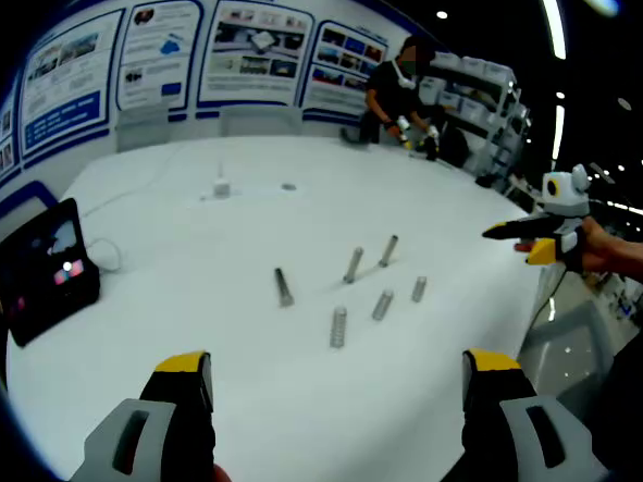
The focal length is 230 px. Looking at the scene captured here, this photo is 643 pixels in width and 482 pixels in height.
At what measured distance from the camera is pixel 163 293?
24.4cm

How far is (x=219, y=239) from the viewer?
35.0 cm

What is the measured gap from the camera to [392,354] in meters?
0.24

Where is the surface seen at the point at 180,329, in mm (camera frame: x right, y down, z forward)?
(-162, 98, 214)

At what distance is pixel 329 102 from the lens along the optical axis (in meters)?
2.17

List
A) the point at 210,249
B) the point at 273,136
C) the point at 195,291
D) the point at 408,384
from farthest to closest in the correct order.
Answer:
the point at 273,136 → the point at 210,249 → the point at 195,291 → the point at 408,384

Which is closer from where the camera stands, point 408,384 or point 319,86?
point 408,384

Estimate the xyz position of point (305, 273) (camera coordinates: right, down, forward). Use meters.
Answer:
(-0.023, 0.047, 0.328)

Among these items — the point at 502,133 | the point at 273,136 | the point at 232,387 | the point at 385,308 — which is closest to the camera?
the point at 232,387

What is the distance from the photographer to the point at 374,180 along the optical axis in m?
0.74

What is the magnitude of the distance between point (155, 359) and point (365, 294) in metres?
0.28

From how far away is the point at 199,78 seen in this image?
136.4 cm

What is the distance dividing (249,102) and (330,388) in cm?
221.3

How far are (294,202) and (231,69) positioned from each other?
6.022 ft

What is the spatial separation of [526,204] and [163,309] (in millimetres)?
6094

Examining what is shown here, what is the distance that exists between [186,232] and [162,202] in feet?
0.46

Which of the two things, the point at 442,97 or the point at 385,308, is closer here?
the point at 385,308

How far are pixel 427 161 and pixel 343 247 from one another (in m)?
1.29

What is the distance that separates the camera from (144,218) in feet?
1.15

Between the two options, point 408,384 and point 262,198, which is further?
point 262,198

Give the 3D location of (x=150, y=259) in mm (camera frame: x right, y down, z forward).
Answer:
(-260, 26, 280)

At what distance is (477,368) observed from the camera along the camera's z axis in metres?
0.07

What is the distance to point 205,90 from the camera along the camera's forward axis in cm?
146.6
